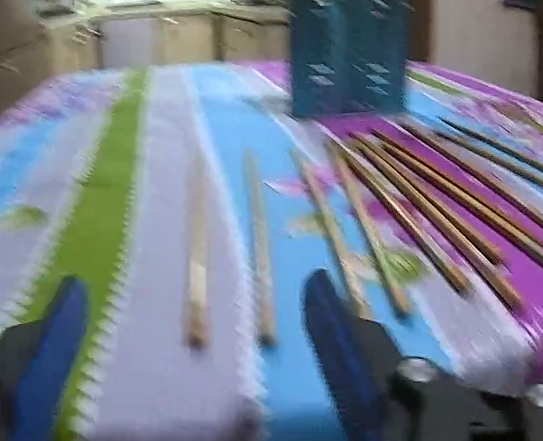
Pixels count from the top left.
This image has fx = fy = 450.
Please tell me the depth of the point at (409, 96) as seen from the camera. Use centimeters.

About 61.3 centimeters from the camera.

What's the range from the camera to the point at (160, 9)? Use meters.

2.765 meters or so.

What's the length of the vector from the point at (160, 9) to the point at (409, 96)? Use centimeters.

Somewhere around 265.7 centimeters.

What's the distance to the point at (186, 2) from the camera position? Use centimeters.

The depth is 299.0 centimeters.

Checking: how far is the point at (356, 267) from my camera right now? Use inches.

I'd estimate 9.7 inches.

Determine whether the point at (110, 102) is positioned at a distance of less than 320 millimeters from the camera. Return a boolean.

false

